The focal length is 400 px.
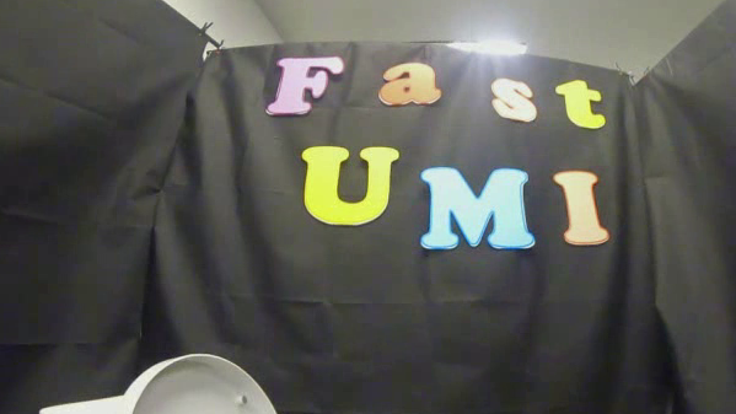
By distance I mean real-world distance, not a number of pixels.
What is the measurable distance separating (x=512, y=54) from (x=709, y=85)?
2.899 ft

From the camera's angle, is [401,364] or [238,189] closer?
[401,364]

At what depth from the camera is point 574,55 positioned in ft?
7.346

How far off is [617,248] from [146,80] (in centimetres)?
186.9

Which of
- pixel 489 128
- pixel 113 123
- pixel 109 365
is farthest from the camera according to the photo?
pixel 489 128

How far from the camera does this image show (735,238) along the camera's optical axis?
2.491 ft

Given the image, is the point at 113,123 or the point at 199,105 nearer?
the point at 113,123

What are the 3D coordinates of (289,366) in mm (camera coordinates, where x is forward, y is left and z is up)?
(1119, 254, -543)

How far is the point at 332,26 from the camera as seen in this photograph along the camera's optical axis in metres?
2.643

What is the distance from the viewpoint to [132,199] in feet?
3.973

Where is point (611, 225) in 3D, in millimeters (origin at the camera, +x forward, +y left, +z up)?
(1239, -852, -47)

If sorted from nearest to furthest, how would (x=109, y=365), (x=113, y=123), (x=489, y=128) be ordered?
1. (x=109, y=365)
2. (x=113, y=123)
3. (x=489, y=128)

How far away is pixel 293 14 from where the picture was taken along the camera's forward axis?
8.535ft

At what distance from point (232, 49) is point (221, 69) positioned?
0.158 meters

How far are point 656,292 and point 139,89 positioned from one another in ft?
6.424

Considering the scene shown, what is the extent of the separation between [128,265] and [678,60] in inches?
87.58

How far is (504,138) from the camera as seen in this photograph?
142.1 centimetres

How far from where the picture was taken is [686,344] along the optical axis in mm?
790

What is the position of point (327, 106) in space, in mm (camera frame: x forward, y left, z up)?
(1513, 164, 449)

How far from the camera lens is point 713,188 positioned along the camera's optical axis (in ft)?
2.958

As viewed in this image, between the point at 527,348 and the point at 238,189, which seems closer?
the point at 527,348

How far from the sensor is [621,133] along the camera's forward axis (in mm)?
1412

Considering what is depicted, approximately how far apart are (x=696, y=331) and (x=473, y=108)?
118.3cm
